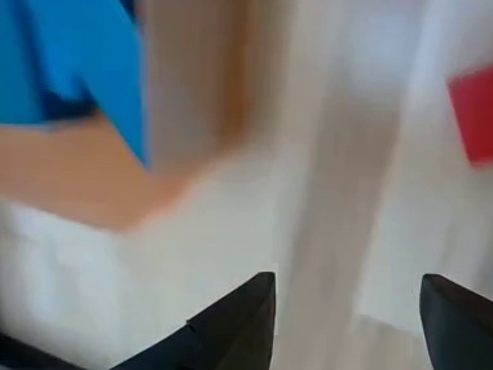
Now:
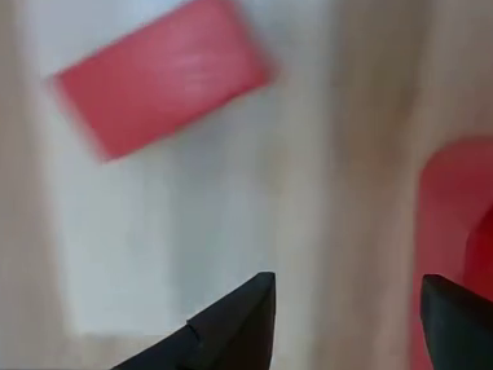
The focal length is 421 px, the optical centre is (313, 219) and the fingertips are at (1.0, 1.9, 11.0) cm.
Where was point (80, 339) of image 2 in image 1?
[356, 320]
